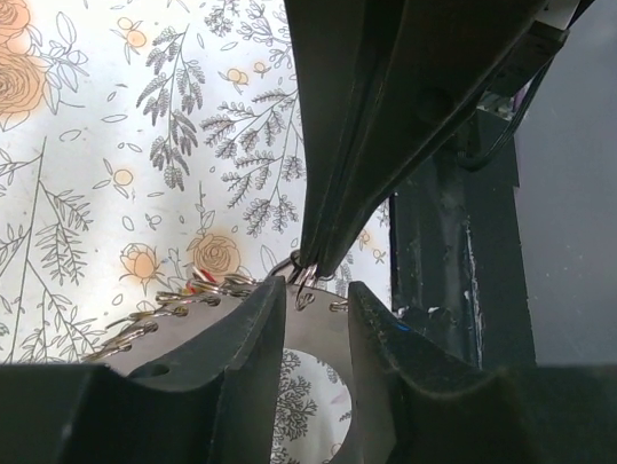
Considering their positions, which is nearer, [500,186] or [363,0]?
[363,0]

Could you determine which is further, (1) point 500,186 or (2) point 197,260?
(1) point 500,186

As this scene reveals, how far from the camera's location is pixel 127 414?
37 mm

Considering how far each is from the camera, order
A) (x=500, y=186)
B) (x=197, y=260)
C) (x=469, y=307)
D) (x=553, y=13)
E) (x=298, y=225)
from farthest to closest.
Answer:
1. (x=500, y=186)
2. (x=469, y=307)
3. (x=298, y=225)
4. (x=197, y=260)
5. (x=553, y=13)

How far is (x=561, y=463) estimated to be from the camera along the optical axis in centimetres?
2.9

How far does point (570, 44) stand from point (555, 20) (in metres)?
0.467

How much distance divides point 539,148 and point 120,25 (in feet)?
1.151

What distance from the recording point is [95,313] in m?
0.216

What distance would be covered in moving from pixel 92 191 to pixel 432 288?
0.216 metres

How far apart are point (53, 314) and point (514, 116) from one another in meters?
0.374

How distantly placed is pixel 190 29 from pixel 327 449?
26.3 cm

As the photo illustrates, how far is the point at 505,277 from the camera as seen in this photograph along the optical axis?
334mm

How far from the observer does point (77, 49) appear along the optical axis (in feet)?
0.819

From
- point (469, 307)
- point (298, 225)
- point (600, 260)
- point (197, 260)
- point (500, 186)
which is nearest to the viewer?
point (197, 260)

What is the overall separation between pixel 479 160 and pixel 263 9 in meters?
0.199

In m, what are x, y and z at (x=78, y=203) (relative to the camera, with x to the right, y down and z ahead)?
(-0.115, -0.014, 0.227)

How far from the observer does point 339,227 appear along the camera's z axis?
0.437 feet

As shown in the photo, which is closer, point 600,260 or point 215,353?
point 215,353

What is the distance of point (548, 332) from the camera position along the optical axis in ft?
1.110

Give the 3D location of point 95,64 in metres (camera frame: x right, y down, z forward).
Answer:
(-0.119, -0.093, 0.252)

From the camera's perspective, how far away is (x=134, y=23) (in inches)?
10.58

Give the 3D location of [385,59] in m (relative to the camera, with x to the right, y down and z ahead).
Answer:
(0.016, -0.036, 0.093)

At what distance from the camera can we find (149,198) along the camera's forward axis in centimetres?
24.2
